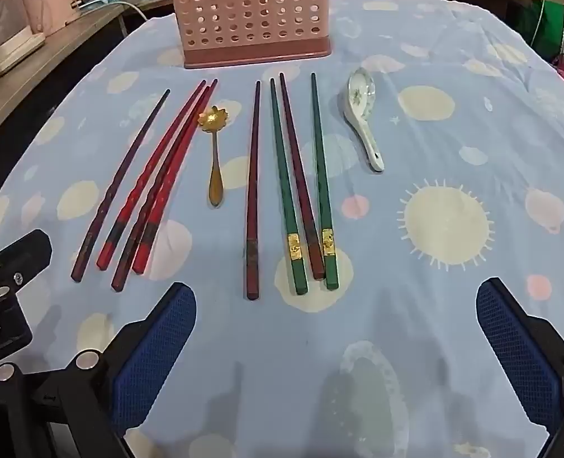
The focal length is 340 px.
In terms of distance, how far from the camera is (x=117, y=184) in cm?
27.9

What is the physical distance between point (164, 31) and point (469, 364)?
1.996 ft

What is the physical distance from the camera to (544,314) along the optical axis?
6.30 inches

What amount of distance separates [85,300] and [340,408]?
18.0cm

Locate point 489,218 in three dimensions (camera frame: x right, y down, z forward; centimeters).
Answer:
(14.0, -0.5, 20.5)

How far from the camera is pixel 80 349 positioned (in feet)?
0.63

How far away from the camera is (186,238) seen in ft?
0.77

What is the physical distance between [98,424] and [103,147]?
325 millimetres

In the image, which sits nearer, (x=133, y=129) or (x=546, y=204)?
(x=546, y=204)

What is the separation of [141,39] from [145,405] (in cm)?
58.9

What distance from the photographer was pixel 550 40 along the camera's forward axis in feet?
2.03

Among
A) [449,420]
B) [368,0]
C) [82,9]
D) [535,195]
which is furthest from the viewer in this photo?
[82,9]

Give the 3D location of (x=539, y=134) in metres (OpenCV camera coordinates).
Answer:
(0.232, -0.081, 0.243)

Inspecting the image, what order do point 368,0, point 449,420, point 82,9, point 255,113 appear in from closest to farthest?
point 449,420, point 255,113, point 368,0, point 82,9

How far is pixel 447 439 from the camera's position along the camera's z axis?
0.13m

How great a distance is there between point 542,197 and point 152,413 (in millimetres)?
298

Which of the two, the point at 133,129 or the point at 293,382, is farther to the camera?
the point at 133,129

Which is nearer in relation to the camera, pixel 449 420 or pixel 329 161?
pixel 449 420

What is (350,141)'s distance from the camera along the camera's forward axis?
26.9cm

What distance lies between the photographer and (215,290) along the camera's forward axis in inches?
8.19

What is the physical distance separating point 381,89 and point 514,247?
0.646ft

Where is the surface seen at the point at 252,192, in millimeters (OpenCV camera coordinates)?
(-21, -26, 248)

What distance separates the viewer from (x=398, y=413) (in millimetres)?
149
